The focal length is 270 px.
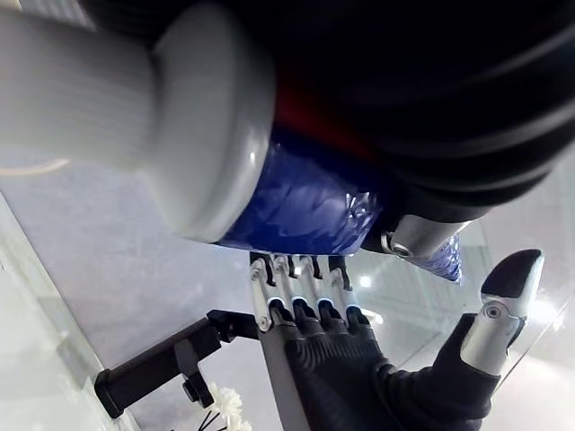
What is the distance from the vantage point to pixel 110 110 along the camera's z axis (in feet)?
0.170

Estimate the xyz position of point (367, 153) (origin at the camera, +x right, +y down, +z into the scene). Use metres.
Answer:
(0.020, -0.020, 0.076)

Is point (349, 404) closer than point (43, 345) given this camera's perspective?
Yes

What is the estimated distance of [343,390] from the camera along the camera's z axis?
133 millimetres

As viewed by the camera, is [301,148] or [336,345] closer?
[301,148]

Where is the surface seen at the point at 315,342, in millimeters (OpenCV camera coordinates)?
(11, 61, 140)

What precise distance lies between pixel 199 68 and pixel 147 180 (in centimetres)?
3.1

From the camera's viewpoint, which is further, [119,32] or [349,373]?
[349,373]

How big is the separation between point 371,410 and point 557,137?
0.136 m

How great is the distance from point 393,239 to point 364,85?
7.1 cm

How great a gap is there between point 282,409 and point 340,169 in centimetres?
12.1

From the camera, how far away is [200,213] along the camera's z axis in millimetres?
63

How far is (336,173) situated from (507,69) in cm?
4.1

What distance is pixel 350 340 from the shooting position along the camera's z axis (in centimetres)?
14.6

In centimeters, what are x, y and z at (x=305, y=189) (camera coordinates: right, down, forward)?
(0.3, -0.9, 7.0)

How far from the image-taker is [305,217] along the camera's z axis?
0.248ft

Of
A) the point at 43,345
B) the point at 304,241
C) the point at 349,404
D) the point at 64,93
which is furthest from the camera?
the point at 43,345

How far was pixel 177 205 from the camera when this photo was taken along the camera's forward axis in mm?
65

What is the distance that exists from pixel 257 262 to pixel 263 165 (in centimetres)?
9.5

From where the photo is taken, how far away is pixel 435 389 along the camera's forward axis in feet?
0.453

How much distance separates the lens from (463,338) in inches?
5.85

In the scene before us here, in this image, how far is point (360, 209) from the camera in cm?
8.8

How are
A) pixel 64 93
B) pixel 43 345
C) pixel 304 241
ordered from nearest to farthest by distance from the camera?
pixel 64 93, pixel 304 241, pixel 43 345
